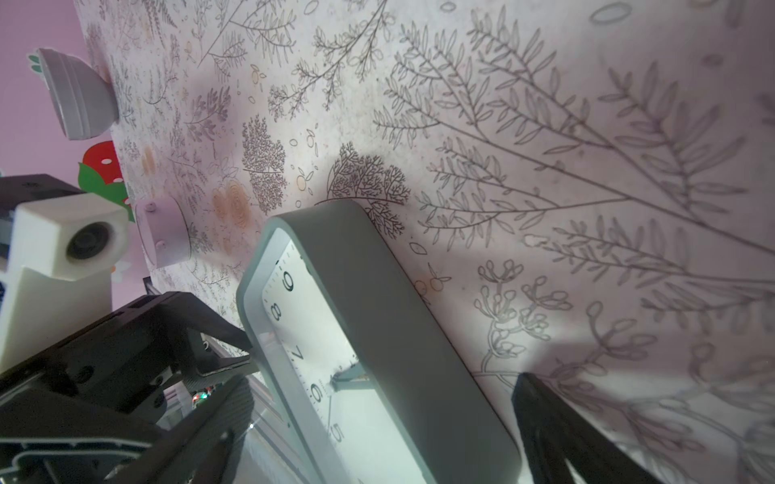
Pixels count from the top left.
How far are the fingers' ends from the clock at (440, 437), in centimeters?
2.5 cm.
